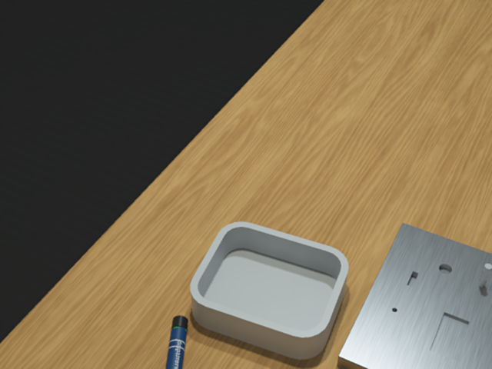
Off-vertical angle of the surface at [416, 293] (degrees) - 90°
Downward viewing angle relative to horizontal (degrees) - 45°
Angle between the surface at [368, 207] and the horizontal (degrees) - 0°
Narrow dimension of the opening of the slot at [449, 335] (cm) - 2 centimeters
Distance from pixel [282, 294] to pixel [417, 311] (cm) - 12 centimeters
